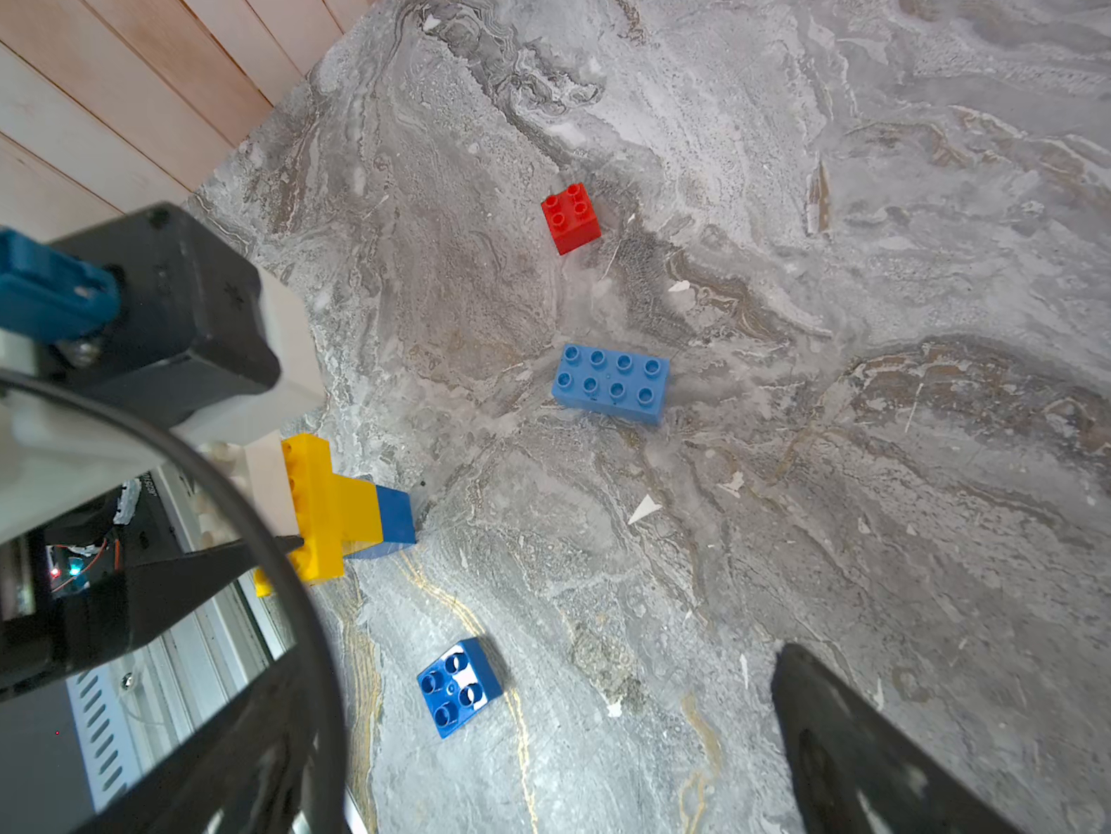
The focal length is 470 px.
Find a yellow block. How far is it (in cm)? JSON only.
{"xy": [337, 508], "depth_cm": 23.4}
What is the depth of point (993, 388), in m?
0.237
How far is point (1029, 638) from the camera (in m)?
0.205
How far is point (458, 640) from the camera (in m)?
0.277
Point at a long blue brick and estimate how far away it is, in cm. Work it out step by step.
Pixel: (611, 382)
Edges: (556, 370), (665, 394)
Size in pixels = √((665 - 556)² + (394 - 370)²) = 112 px
Physical size ≈ 6.5 cm
Distance from the camera = focal length · physical size / size in pixels = 470 · 6.5 / 112 = 27.3 cm
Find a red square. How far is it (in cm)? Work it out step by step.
Pixel: (570, 215)
Edges: (560, 193), (582, 246)
Size in pixels = √((582 - 560)² + (246 - 193)²) = 57 px
Physical size ≈ 3.8 cm
Distance from the camera = focal length · physical size / size in pixels = 470 · 3.8 / 57 = 31.3 cm
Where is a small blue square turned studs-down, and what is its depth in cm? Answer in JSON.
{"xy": [459, 688], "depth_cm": 25.0}
